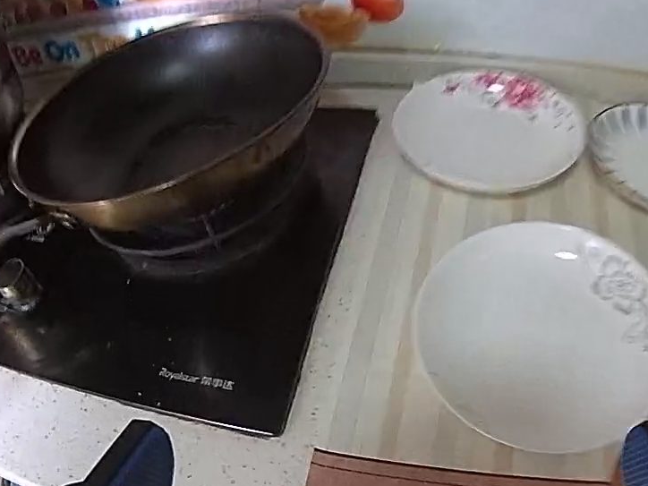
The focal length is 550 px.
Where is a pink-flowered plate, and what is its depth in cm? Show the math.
Pixel: (488, 131)
Edge pixels: (392, 132), (585, 132)
Apparent size = 585 - 392 = 193 px
Real size ≈ 22.6 cm
Depth = focal length × real size / apparent size = 550 × 22.6 / 193 = 64.4 cm
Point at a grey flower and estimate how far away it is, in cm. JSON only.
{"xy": [544, 336], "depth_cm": 45.5}
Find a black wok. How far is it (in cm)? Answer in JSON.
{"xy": [173, 120], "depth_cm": 56.9}
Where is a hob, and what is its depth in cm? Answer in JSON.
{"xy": [177, 335], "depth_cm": 47.3}
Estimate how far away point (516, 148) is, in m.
0.618
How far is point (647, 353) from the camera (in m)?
0.419
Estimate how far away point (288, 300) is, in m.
0.494
